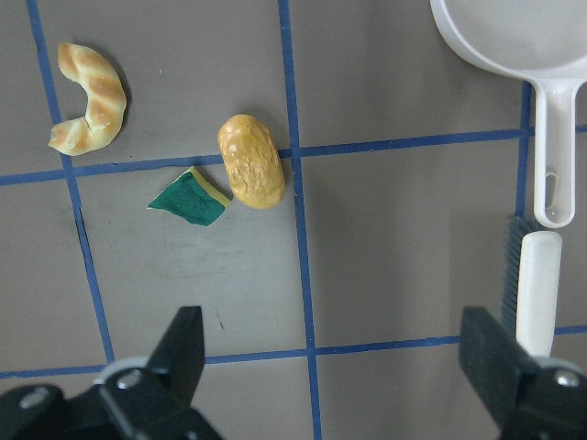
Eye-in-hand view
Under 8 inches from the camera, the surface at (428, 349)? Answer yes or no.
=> no
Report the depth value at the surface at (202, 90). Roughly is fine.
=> Depth: 42 centimeters.
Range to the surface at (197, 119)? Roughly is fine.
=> It's roughly 43 centimeters from the lens.
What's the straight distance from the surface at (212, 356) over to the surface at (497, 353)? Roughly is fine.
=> Roughly 41 centimeters.
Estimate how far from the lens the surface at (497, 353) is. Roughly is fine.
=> 11 centimeters or so.
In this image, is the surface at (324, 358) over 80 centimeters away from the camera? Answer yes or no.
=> no
